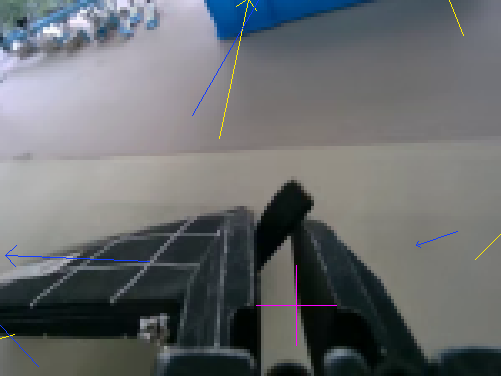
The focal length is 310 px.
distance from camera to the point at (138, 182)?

0.269 m

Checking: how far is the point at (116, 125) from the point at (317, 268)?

0.319 m

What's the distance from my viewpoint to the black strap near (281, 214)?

0.087 m

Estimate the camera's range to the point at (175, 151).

0.272 m

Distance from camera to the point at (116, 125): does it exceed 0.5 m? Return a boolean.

false

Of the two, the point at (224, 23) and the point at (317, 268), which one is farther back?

the point at (224, 23)

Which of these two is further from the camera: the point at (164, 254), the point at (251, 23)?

the point at (251, 23)

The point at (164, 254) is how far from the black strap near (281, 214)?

0.096 m

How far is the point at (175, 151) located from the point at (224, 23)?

0.164 m

